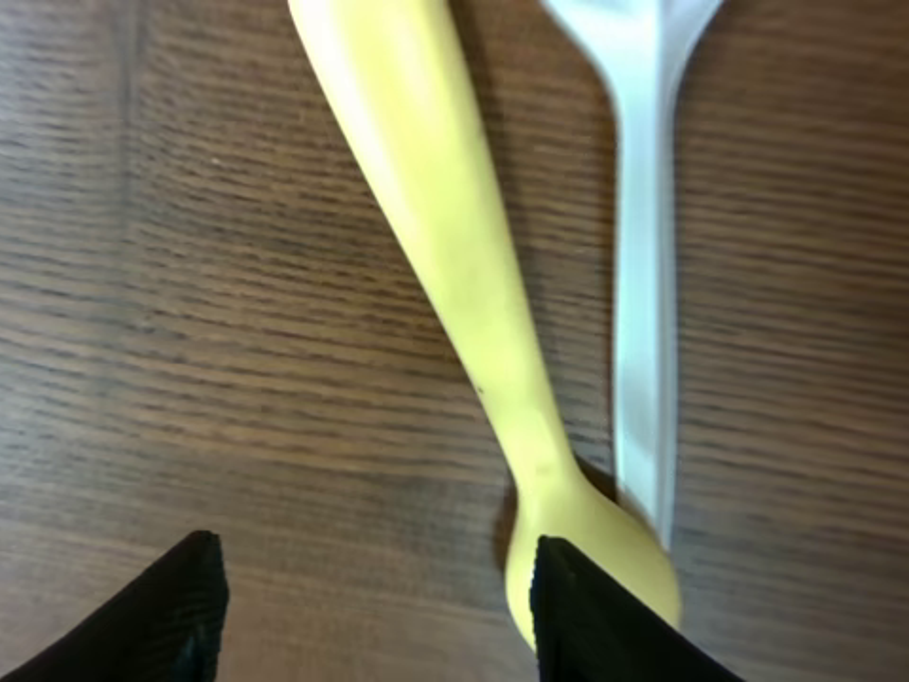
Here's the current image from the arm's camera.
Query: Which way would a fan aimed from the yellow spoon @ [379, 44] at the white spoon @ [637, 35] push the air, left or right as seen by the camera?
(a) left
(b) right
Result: (b)
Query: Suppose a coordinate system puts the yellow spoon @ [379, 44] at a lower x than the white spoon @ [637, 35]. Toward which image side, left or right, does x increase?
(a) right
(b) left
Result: (a)
